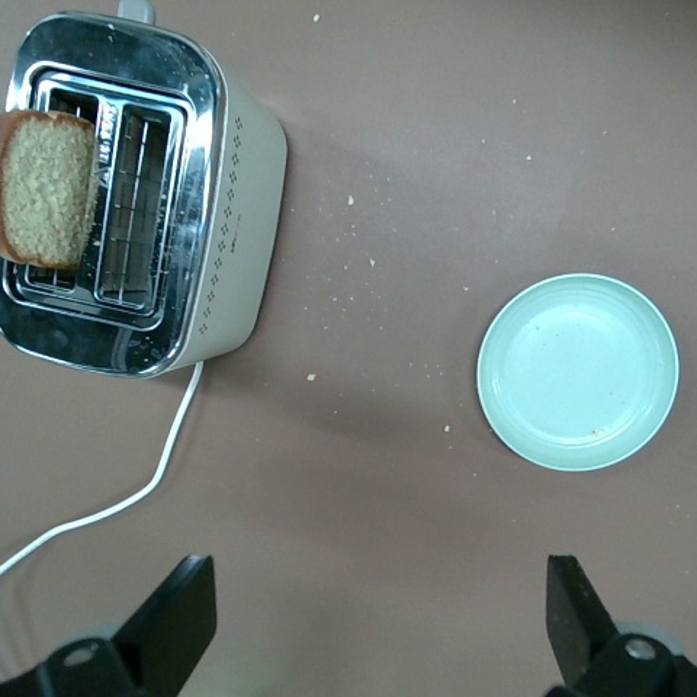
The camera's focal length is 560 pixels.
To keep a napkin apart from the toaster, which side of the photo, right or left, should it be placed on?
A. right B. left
A
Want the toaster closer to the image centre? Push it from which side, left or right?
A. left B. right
A
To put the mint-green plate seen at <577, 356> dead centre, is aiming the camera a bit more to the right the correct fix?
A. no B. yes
B
